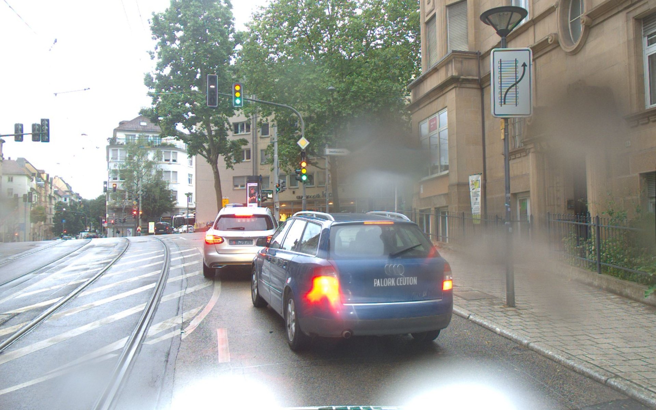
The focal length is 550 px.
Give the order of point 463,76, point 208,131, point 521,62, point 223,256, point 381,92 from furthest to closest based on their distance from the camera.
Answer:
point 208,131 → point 381,92 → point 463,76 → point 223,256 → point 521,62

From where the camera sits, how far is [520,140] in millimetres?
16558

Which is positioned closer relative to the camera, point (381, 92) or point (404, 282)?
point (404, 282)

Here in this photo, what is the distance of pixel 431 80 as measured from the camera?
20170 mm

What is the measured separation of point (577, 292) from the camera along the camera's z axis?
9144 mm

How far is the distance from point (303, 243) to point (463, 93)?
1335 cm

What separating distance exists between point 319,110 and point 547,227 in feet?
98.9

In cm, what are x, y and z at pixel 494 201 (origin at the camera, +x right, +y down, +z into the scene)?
(514, -1, 1764)

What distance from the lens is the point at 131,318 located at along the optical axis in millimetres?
7589

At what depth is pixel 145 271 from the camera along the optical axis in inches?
512

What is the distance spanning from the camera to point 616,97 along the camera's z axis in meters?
12.3

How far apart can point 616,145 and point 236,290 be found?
880cm

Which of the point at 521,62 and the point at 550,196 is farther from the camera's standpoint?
the point at 550,196

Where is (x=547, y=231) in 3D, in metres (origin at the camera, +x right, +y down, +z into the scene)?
(5.54, 0.74, 14.24)

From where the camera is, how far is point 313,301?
5408mm

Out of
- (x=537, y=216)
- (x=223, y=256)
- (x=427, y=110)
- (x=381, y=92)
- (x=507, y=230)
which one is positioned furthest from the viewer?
(x=381, y=92)

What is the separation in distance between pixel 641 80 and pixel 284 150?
3318cm

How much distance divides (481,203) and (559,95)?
4.00 meters

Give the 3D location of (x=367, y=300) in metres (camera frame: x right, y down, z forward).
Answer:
(0.33, 0.91, 5.33)

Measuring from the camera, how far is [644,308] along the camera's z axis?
7.83m

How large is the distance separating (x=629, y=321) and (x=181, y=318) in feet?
19.5

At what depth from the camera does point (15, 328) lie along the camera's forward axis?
23.2 feet
